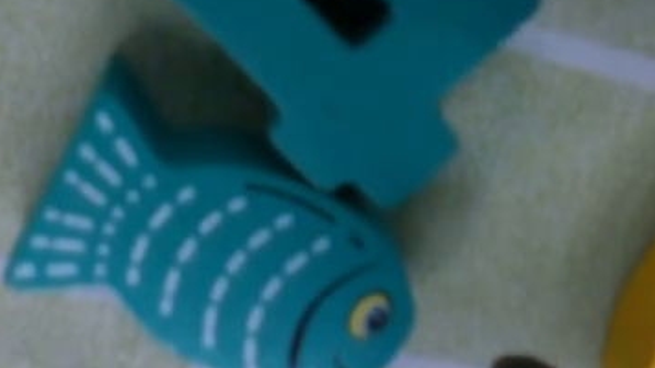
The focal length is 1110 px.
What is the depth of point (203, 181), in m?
0.13
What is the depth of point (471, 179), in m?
0.15
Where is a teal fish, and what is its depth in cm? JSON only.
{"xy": [219, 258], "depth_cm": 13.2}
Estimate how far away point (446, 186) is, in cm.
14.9
